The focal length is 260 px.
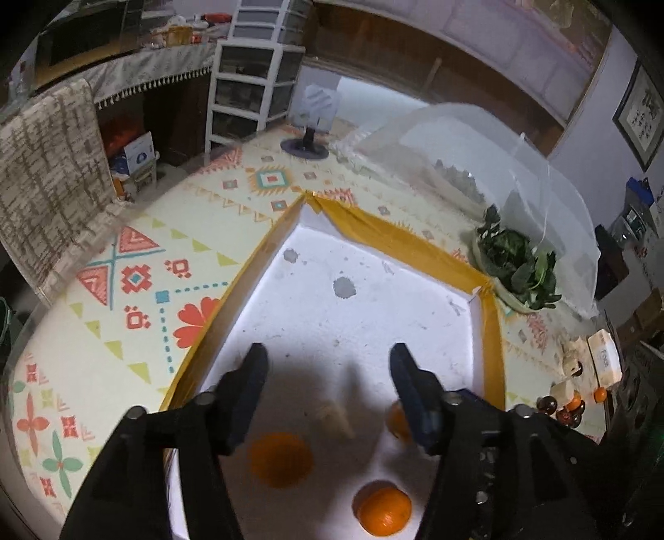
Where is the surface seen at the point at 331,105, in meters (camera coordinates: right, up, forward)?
(0.003, 0.265, 0.319)

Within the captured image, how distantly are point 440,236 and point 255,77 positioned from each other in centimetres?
121.0

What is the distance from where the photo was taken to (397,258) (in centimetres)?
26.3

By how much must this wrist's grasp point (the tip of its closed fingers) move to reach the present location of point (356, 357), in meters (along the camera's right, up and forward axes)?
(0.022, -0.025, 0.063)

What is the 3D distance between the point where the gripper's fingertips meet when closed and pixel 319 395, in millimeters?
59

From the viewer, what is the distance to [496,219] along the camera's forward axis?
305mm

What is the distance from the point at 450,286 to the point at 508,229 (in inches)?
5.73

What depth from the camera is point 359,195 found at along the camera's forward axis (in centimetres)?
33.8

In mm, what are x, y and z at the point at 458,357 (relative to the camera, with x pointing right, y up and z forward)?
(128, -75, 221)

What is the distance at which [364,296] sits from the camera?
0.232 m

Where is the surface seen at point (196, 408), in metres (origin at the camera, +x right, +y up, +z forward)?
(-0.045, -0.042, 0.069)

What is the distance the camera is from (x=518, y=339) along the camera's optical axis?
27.2cm

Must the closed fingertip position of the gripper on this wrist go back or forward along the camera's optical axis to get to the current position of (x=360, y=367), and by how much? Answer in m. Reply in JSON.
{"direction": "forward", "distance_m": 0.059}

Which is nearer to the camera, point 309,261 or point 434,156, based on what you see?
point 309,261

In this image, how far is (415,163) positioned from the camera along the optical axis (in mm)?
408

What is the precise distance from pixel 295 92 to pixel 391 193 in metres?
1.275

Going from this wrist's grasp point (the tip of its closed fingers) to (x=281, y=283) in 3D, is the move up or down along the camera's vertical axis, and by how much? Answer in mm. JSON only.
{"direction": "up", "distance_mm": 33}

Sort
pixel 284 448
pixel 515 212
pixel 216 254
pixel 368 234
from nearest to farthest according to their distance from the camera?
1. pixel 284 448
2. pixel 216 254
3. pixel 368 234
4. pixel 515 212

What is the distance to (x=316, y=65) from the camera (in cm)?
102.8

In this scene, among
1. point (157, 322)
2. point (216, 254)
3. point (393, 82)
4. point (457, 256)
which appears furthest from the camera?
point (393, 82)

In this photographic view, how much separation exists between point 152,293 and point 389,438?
0.218 m

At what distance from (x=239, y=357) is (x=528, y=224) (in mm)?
512

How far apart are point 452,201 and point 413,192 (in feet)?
0.272

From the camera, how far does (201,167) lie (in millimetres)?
285

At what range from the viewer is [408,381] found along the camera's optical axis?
0.090 metres

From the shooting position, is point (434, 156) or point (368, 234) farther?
point (434, 156)

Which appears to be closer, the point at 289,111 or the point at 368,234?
the point at 368,234
